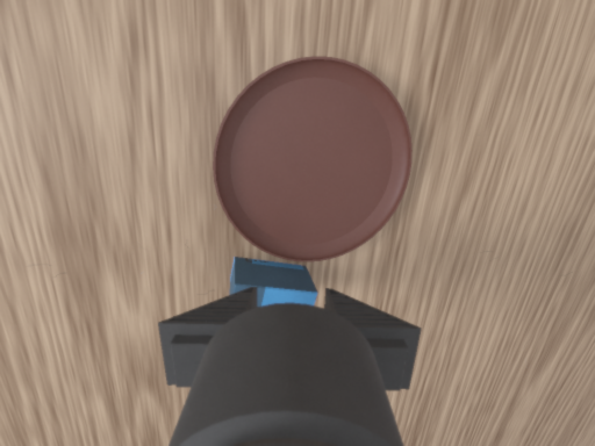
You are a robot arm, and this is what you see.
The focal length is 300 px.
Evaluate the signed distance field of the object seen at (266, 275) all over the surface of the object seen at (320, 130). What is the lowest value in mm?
7
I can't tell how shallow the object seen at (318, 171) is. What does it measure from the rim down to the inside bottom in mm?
8
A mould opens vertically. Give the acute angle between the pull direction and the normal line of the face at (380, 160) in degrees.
0
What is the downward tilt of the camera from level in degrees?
66
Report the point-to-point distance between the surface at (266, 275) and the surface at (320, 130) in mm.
101
